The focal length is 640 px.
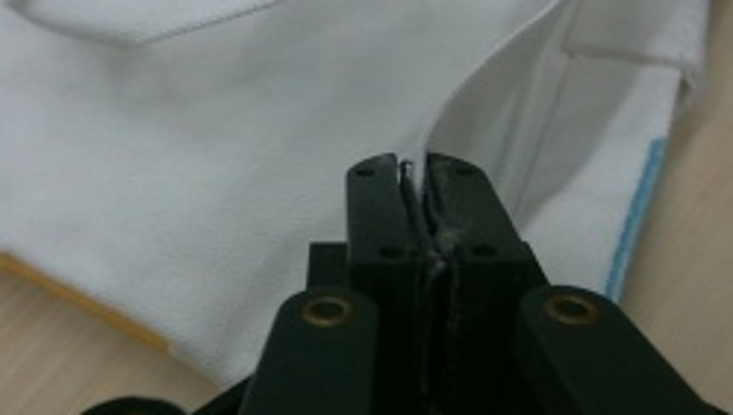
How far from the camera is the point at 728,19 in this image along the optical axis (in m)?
0.16

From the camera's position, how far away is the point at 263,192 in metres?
0.16

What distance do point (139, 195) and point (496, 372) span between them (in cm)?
11.5

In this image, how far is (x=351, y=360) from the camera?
0.07 metres

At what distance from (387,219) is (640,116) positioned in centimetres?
8.0

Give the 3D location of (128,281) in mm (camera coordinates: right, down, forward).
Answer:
(-57, 17, 154)

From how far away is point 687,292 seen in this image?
135mm

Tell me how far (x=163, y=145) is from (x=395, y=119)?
63 mm

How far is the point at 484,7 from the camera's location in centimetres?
16.6

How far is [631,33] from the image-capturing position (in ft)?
0.50

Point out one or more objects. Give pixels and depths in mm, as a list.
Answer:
- white bag (181,104): 173 mm

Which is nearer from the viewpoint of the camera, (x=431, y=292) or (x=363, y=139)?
(x=431, y=292)

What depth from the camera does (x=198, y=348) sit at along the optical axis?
13.8 centimetres

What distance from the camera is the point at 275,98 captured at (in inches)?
6.62

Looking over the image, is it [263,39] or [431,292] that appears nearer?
[431,292]

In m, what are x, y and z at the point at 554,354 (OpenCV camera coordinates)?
(0.019, 0.015, 0.065)

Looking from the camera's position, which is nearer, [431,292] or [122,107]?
[431,292]
